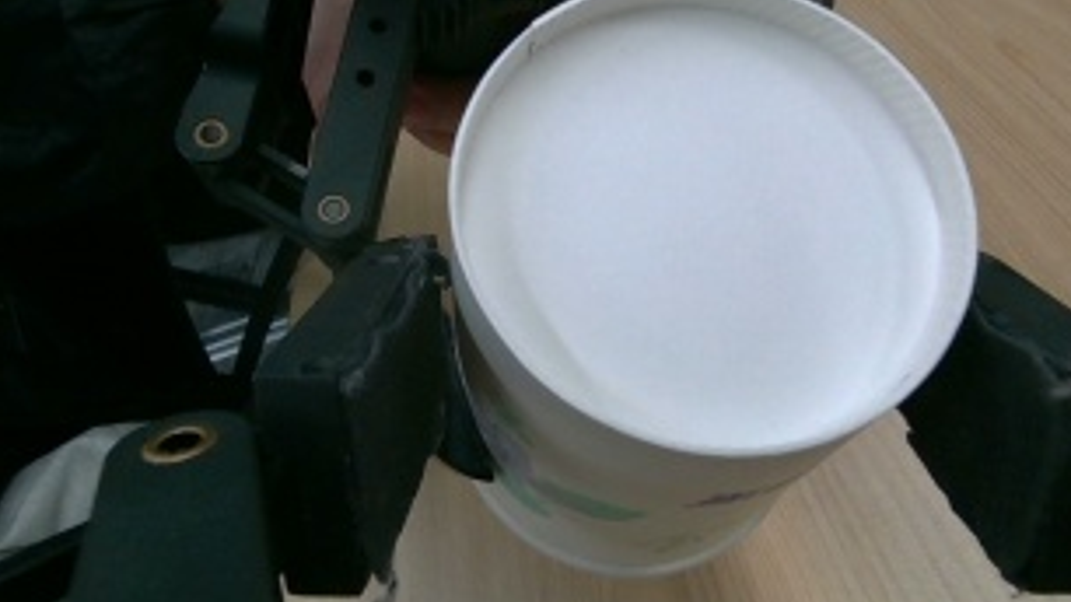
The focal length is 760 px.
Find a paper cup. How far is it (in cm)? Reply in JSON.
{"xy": [715, 208], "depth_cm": 8.1}
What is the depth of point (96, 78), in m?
0.239
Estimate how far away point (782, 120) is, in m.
0.086
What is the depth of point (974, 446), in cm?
7.8
